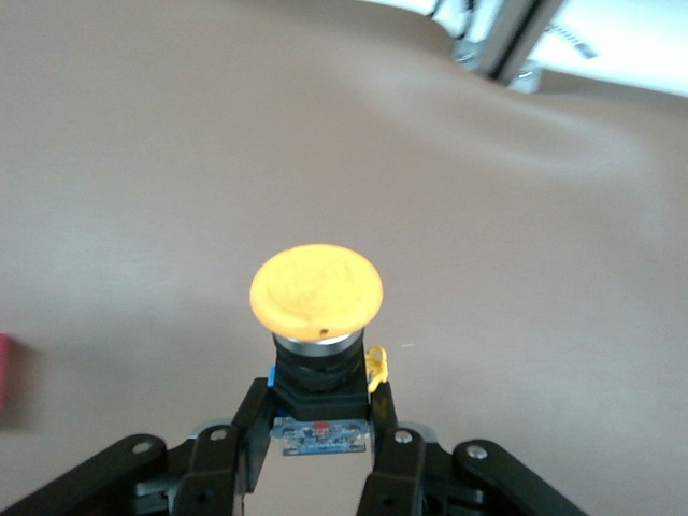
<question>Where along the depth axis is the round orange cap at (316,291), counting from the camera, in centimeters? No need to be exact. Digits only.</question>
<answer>11</answer>
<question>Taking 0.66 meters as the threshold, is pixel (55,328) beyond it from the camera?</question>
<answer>nope</answer>
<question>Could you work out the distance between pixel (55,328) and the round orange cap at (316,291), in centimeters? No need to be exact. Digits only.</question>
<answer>31</answer>
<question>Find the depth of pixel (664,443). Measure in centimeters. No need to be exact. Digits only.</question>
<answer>32</answer>
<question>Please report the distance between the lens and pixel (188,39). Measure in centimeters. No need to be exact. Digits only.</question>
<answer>39</answer>
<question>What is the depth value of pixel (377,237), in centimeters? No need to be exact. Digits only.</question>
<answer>35</answer>
